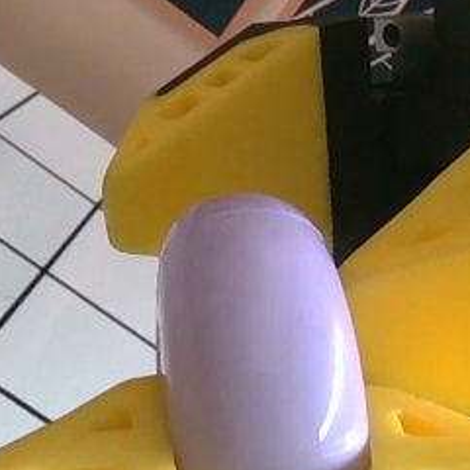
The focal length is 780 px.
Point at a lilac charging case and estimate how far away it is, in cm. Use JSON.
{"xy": [257, 376], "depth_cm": 7.1}
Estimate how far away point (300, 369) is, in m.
0.072
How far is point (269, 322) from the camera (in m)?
0.074
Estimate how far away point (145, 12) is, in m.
0.700
